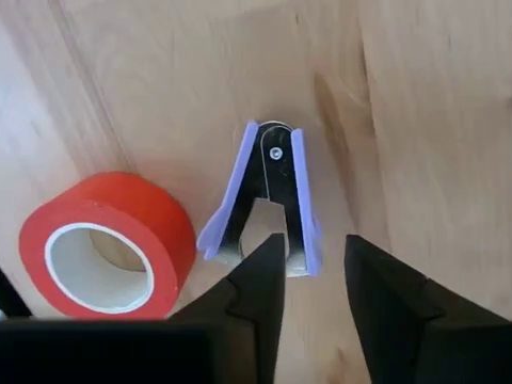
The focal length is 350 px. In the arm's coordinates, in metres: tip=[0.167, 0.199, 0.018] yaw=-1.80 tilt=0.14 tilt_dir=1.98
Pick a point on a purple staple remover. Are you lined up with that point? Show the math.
Purple staple remover: pixel (266, 193)
Spot straight below the gripper: (319, 234)
Error right in the picture ≈ -0.019 m
Error up in the picture ≈ 0.011 m
Picture right, in the arm's axes = (cos(yaw), sin(yaw)) = (cos(-1.80), sin(-1.80)) = (-0.227, -0.974)
Picture up, in the arm's axes = (-sin(yaw), cos(yaw)) = (0.974, -0.227)
Move = error right * picture right + error up * picture up = -0.019 * (-0.227, -0.974) + 0.011 * (0.974, -0.227) = (0.015, 0.016) m
Target = tip + move = (0.167, 0.199) + (0.015, 0.016) = (0.182, 0.215) m
Distance to move = sqrt(0.015^2 + 0.016^2) = 0.022 m
Lined up (within 0.02 m)? 0.022 >= 0.02, so no
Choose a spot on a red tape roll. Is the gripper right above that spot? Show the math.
Red tape roll: pixel (106, 244)
Spot straight below the gripper: (319, 234)
Error right in the picture ≈ -0.093 m
Error up in the picture ≈ -0.023 m
Picture right, in the arm's axes = (cos(yaw), sin(yaw)) = (cos(-1.80), sin(-1.80)) = (-0.227, -0.974)
Picture up, in the arm's axes = (-sin(yaw), cos(yaw)) = (0.974, -0.227)
Move = error right * picture right + error up * picture up = -0.093 * (-0.227, -0.974) + (-0.023) * (0.974, -0.227) = (-0.001, 0.096) m
Target = tip + move = (0.167, 0.199) + (-0.001, 0.096) = (0.166, 0.295) m
Distance to move = sqrt((-0.001)^2 + 0.096^2) = 0.096 m
Lined up (within 0.02 m)? 0.096 >= 0.02, so no
